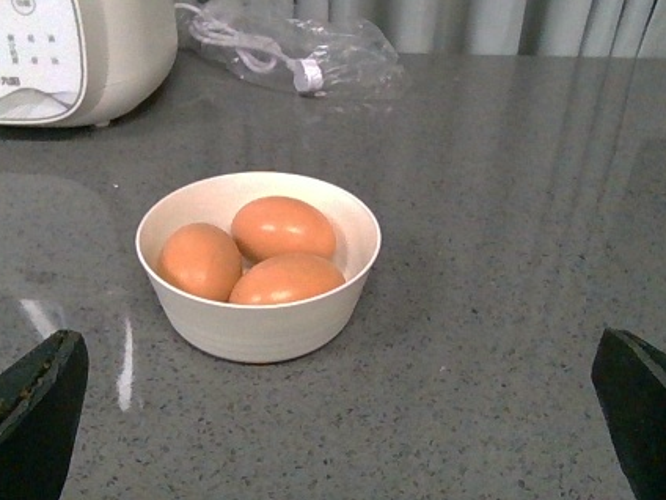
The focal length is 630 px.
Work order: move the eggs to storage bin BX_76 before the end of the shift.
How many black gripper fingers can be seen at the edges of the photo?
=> Two
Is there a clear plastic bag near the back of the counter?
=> Yes, there is
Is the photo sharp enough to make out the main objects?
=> Yes, the main objects are clear enough to make out, though the image is slightly soft.
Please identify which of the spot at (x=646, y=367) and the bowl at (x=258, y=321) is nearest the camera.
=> The spot at (x=646, y=367)
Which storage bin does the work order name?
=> BX_76
